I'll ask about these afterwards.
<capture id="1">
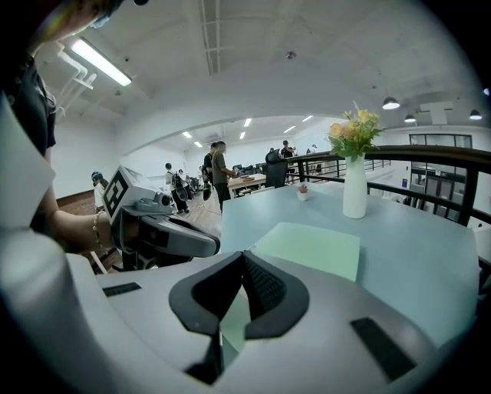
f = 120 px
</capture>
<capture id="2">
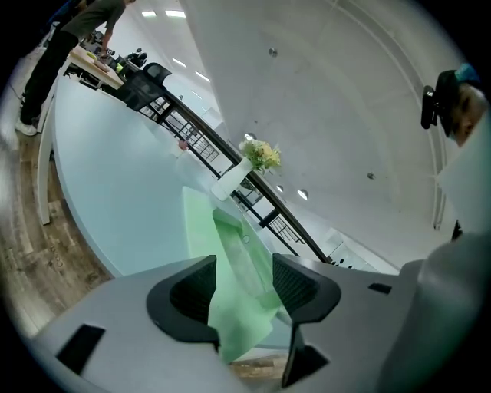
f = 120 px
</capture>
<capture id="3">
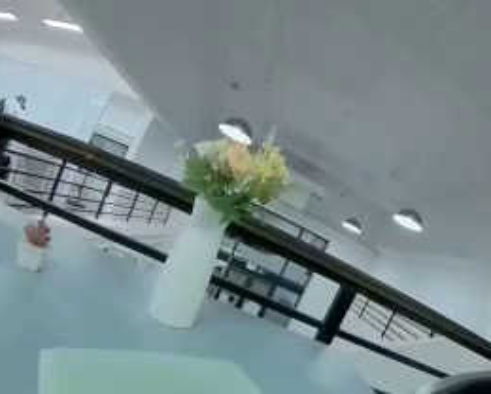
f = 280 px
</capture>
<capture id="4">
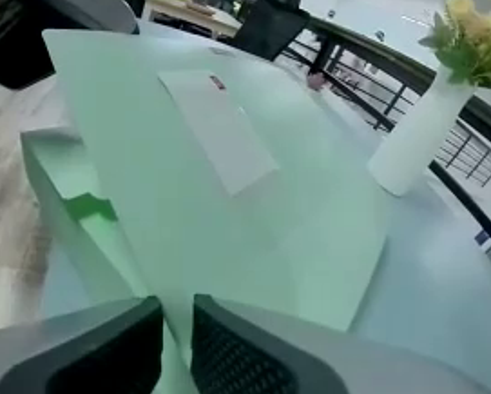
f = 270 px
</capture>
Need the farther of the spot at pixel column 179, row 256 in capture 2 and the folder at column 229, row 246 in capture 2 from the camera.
Between the spot at pixel column 179, row 256 in capture 2 and the folder at column 229, row 246 in capture 2, the more distant from the lens is the folder at column 229, row 246 in capture 2.
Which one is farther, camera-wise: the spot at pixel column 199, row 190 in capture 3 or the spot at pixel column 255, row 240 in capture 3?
Comparing how far the spot at pixel column 199, row 190 in capture 3 and the spot at pixel column 255, row 240 in capture 3 are from the camera, the farther is the spot at pixel column 255, row 240 in capture 3.
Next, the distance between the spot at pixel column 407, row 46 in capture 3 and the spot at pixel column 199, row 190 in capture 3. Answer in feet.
The actual distance between the spot at pixel column 407, row 46 in capture 3 and the spot at pixel column 199, row 190 in capture 3 is close to 10.5 ft.
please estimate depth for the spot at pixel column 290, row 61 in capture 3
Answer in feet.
The depth of the spot at pixel column 290, row 61 in capture 3 is 13.2 ft.
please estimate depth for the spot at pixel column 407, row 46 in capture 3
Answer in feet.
The range from the camera to the spot at pixel column 407, row 46 in capture 3 is 9.0 ft.
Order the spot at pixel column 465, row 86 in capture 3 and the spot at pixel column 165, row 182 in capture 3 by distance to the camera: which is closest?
From the camera's viewpoint, the closer of the spot at pixel column 465, row 86 in capture 3 and the spot at pixel column 165, row 182 in capture 3 is the spot at pixel column 165, row 182 in capture 3.
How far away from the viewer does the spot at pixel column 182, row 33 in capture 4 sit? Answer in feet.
The spot at pixel column 182, row 33 in capture 4 sits 2.5 ft from the camera.
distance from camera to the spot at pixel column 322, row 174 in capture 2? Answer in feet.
Seen from the camera, the spot at pixel column 322, row 174 in capture 2 lies at a depth of 11.2 ft.
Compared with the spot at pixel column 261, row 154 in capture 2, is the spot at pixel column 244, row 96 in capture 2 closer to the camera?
nope
